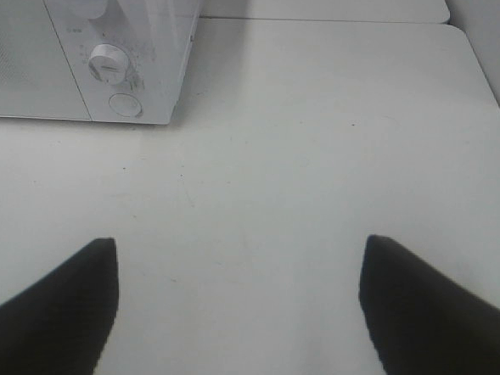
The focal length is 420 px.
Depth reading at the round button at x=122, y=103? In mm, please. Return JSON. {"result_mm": 472}
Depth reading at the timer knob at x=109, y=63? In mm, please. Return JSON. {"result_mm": 406}
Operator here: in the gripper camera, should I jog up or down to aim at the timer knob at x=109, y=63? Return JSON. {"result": "up"}
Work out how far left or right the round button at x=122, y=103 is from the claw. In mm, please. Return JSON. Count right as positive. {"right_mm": -121}
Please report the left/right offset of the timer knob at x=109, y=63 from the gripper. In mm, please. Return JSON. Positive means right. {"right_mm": -117}
